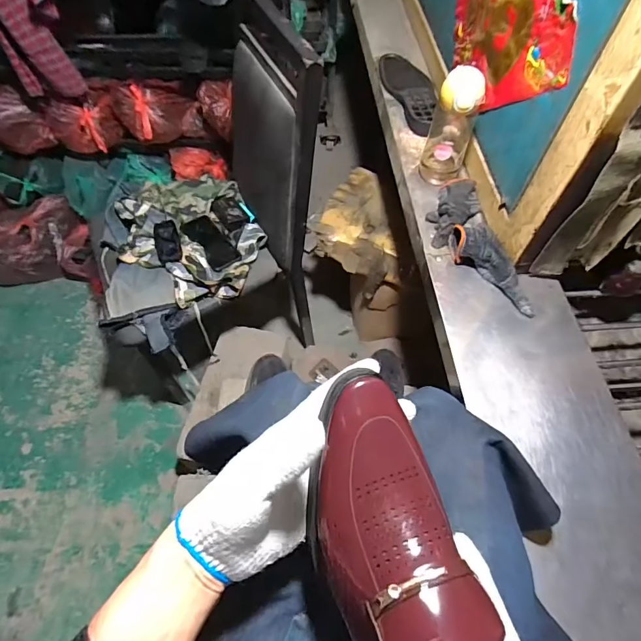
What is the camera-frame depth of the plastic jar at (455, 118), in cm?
70.7
